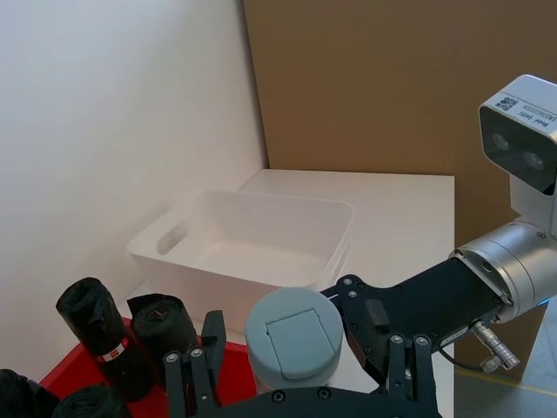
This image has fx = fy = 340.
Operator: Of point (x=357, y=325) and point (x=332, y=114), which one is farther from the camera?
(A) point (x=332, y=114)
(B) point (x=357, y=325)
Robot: (A)
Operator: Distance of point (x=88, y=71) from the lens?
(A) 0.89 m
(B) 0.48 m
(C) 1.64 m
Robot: (B)
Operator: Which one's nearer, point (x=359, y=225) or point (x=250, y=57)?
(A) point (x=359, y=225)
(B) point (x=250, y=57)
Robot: (A)
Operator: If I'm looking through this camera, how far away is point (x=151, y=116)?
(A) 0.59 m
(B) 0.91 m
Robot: (A)
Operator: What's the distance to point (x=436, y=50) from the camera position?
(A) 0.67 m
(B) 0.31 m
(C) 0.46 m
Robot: (A)
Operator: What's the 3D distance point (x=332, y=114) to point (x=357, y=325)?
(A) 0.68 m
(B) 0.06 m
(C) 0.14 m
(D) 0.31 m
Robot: (A)
